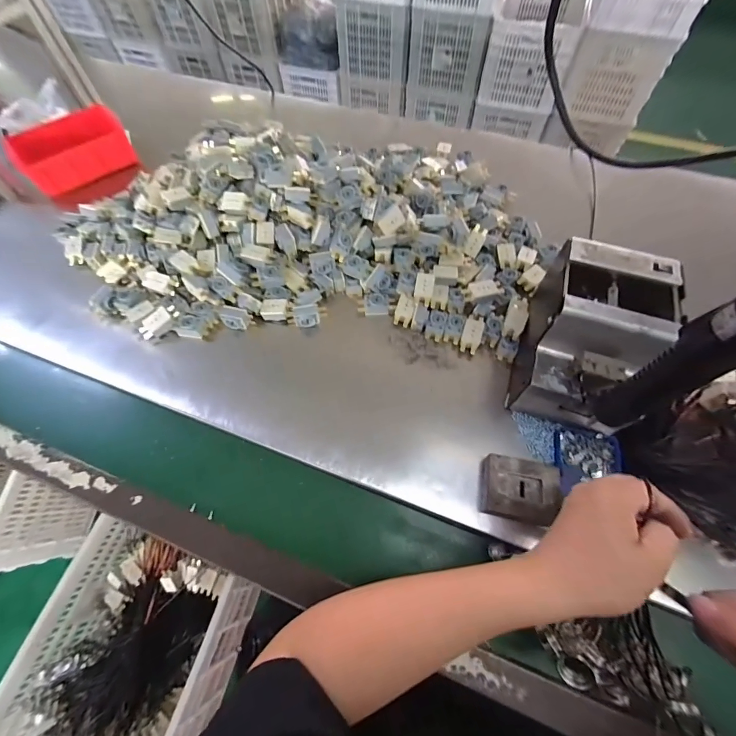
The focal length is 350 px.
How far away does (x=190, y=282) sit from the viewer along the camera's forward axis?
1.725 ft

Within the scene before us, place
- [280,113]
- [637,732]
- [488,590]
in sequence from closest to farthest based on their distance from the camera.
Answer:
1. [488,590]
2. [637,732]
3. [280,113]

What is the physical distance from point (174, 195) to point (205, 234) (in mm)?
79

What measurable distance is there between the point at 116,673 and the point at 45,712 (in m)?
0.114

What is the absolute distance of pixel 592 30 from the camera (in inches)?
68.43

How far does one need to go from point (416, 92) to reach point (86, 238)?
7.341ft

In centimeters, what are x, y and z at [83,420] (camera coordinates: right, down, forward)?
(-39.8, 7.4, 49.1)

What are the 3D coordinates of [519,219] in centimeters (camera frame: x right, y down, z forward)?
(27.6, -27.2, 64.1)

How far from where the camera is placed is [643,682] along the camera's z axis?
0.323m

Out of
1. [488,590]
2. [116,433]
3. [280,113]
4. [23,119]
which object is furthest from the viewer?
[280,113]

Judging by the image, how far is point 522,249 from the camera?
0.601m

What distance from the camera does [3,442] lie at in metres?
0.476

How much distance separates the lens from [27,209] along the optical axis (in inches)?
29.23

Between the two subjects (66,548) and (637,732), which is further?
(66,548)

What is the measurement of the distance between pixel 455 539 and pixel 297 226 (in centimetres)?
49.9

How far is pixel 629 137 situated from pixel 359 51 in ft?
5.416

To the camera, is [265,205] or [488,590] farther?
[265,205]

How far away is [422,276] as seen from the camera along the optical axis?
20.95 inches

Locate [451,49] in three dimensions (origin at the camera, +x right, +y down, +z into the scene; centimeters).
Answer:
(45.6, -172.9, 190.5)

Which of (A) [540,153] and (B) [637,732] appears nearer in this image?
(B) [637,732]

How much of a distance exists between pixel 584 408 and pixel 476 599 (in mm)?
252

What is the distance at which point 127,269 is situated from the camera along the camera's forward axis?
0.571 meters

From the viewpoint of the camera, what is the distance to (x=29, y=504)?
0.951 meters
